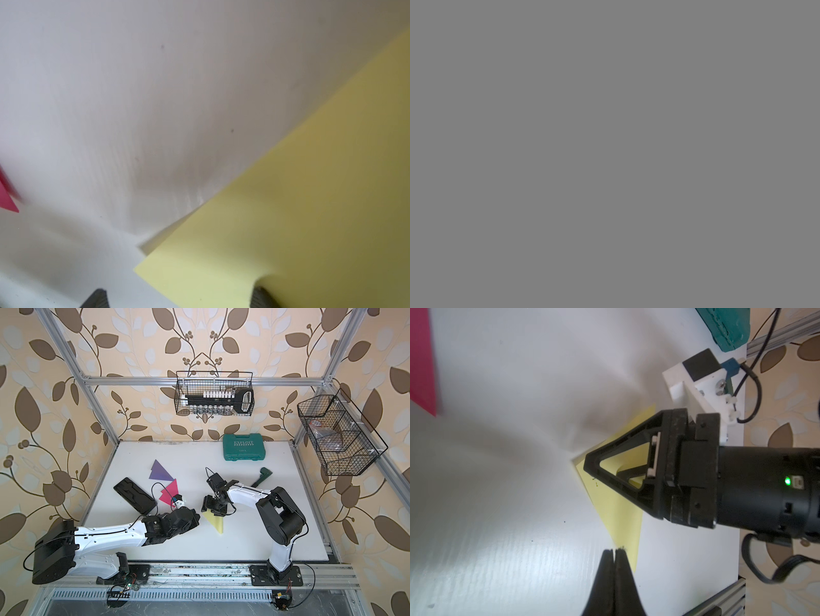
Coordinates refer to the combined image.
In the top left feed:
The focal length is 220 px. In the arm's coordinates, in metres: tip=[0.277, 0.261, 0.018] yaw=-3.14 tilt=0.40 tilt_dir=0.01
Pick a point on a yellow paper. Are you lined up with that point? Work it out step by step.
Yellow paper: pixel (330, 191)
Where the gripper would land: (190, 274)
Error right in the image ≈ 0.044 m
Error up in the image ≈ 0.056 m
Image right, in the arm's axes = (cos(yaw), sin(yaw)) = (cos(-3.14), sin(-3.14)) = (-1.000, -0.002)
Image up, in the arm's axes = (-sin(yaw), cos(yaw)) = (0.002, -1.000)
Move = error right × image right + error up × image up = 0.044 × (-1.000, -0.002) + 0.056 × (0.002, -1.000) = (-0.044, -0.056) m
Target = tip + move = (0.277, 0.261) + (-0.044, -0.056) = (0.233, 0.205) m
Length of the move = √((-0.044)² + (-0.056)²) = 0.071 m
Lined up (within 0.02 m)? 0.071 ≥ 0.02, so no
